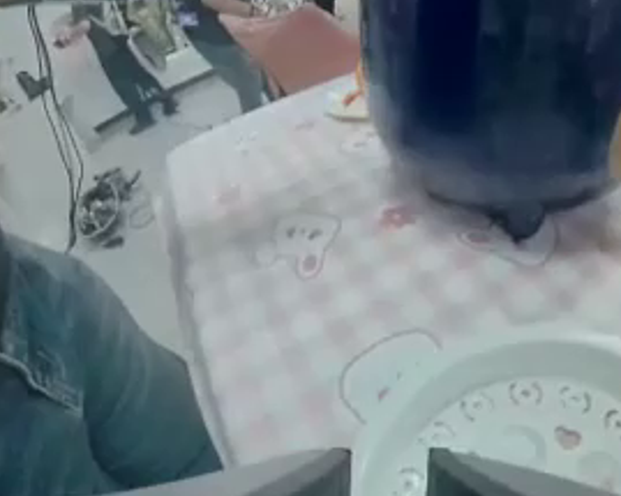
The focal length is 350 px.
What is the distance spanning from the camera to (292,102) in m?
0.622

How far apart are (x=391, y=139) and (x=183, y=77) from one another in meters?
4.414

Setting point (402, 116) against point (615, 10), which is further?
point (402, 116)

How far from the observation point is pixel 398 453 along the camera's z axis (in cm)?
18.3

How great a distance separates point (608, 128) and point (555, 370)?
0.169 meters

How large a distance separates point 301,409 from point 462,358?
0.121 meters

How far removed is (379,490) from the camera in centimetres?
17.0

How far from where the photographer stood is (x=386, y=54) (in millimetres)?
237

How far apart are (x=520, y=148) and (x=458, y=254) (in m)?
0.112

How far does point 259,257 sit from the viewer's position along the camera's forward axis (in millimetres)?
357

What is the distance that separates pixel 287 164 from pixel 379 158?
0.123 meters

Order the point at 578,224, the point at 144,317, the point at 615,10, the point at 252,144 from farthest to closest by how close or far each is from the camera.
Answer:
1. the point at 144,317
2. the point at 252,144
3. the point at 578,224
4. the point at 615,10

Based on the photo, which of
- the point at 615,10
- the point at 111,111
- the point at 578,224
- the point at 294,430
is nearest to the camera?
the point at 615,10

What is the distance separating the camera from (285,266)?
0.337 metres

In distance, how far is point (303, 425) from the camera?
228 millimetres

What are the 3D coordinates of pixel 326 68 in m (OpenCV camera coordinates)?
(0.040, -0.680, 1.267)

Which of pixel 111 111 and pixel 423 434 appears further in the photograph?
pixel 111 111

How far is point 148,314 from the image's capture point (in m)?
1.620

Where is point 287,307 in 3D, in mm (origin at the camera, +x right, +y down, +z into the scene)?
(-21, 52, 303)

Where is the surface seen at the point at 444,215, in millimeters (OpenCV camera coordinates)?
(130, -34, 324)

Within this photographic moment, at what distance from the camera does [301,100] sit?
0.621 meters

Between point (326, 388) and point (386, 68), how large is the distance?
0.241 metres
